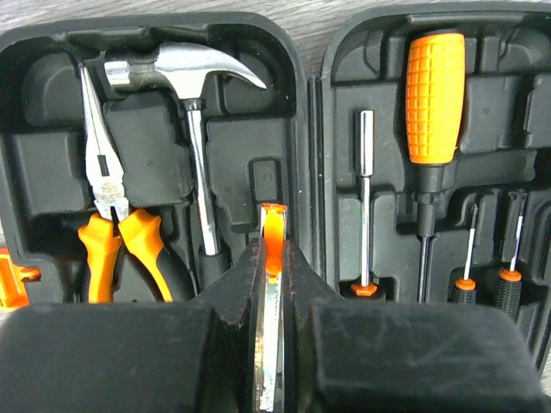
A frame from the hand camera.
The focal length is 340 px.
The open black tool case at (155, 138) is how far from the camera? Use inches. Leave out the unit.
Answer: 6.3
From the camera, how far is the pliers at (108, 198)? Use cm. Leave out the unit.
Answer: 17.0
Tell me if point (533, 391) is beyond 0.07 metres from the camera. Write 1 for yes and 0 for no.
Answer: 0
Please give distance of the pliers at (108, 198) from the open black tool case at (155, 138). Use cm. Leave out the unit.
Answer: 4.1
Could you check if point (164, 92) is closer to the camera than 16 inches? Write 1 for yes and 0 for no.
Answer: 1
